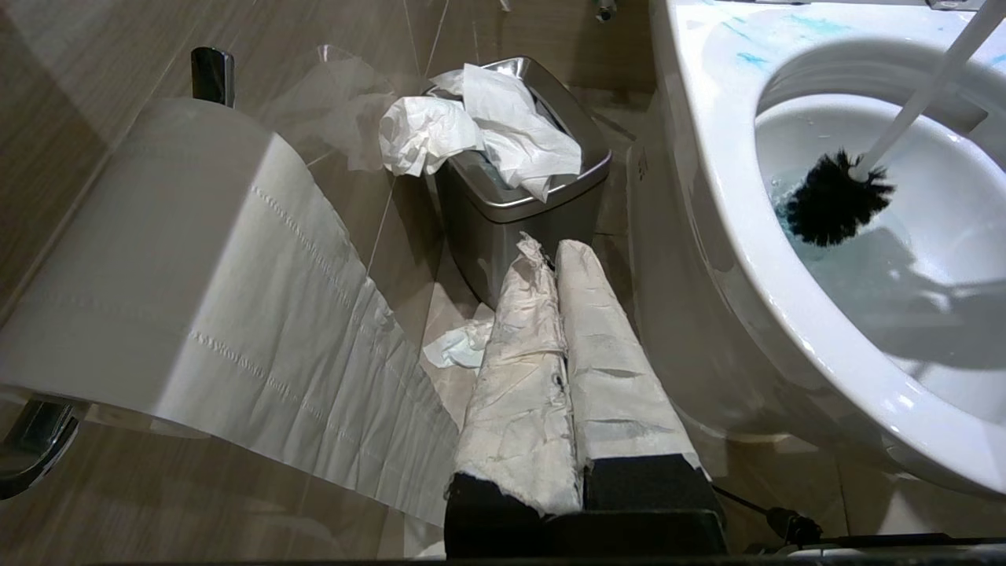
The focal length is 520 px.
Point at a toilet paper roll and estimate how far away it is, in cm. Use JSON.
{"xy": [157, 259], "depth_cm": 14.9}
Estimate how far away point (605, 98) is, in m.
1.06
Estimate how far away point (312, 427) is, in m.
0.23
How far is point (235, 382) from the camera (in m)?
0.17
